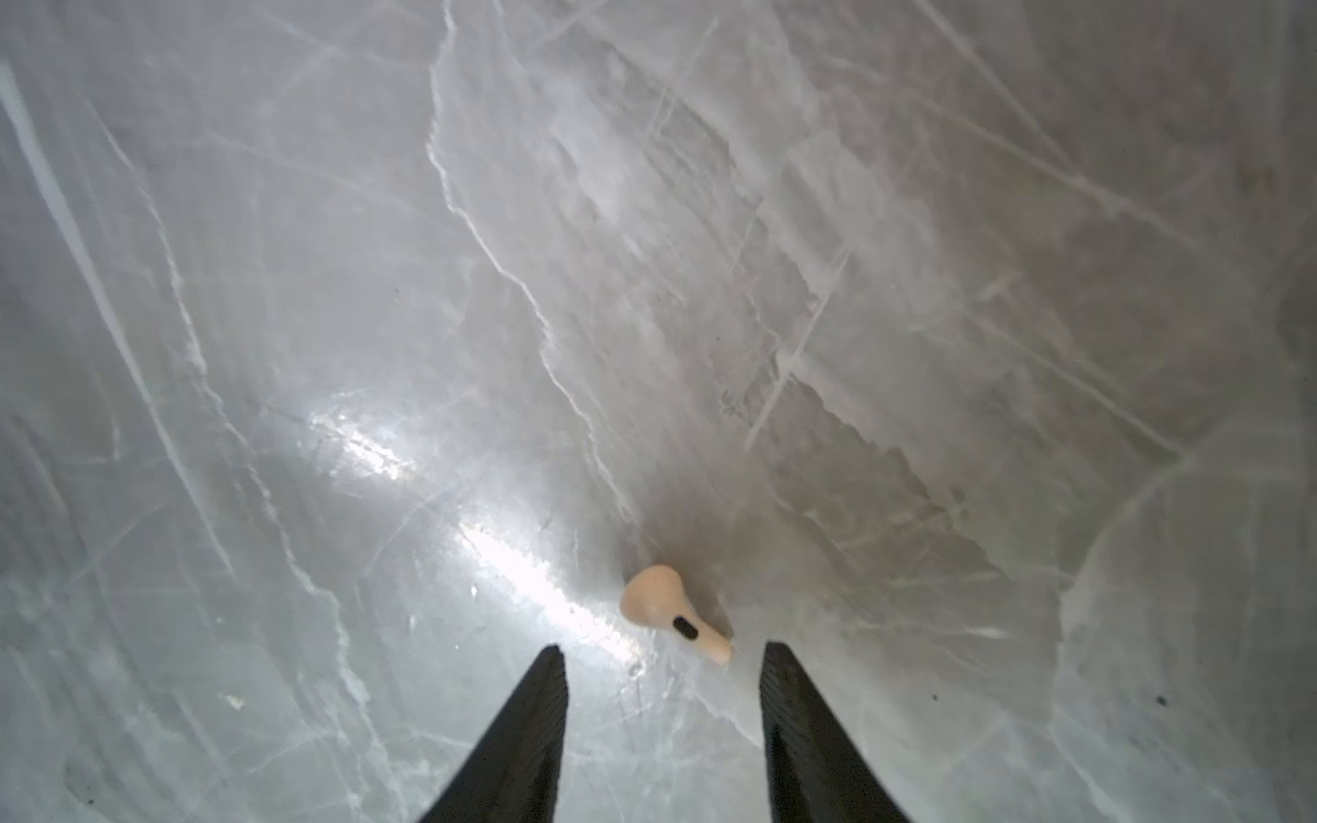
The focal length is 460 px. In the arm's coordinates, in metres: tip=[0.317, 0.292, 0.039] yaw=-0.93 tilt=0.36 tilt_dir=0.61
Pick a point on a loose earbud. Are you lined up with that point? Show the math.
Loose earbud: pixel (671, 612)
Going straight down, the gripper lands at: (657, 612)
Gap right in the picture ~ 0.004 m
Gap up in the picture ~ 0.000 m
Picture right, in the arm's axes = (cos(yaw), sin(yaw)) = (cos(-0.93), sin(-0.93)) = (0.598, -0.802)
Picture up, in the arm's axes = (-sin(yaw), cos(yaw)) = (0.802, 0.598)
Move = gap right * picture right + gap up * picture up = 0.004 * (0.598, -0.802) + 0.000 * (0.802, 0.598) = (0.002, -0.003) m
Target = tip + move = (0.317, 0.292) + (0.002, -0.003) = (0.319, 0.289) m
Length of the move = sqrt(0.002**2 + (-0.003)**2) = 0.004 m
Lined up (within 0.02 m)? 0.004 < 0.02, so yes
